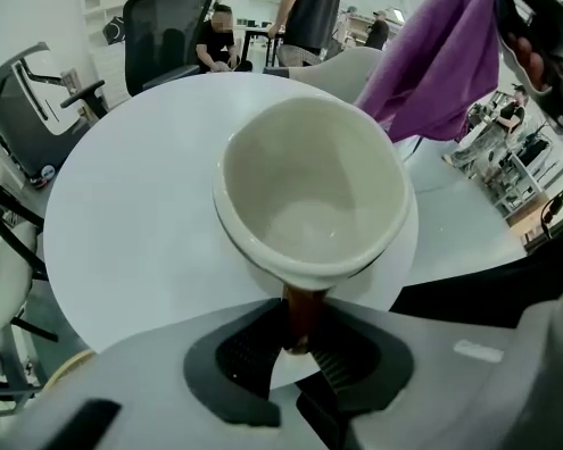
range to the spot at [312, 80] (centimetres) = 54.1
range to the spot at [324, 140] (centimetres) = 10.4
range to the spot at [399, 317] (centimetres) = 6.6
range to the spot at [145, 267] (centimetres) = 11.5
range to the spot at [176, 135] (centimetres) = 19.0
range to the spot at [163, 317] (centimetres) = 10.1
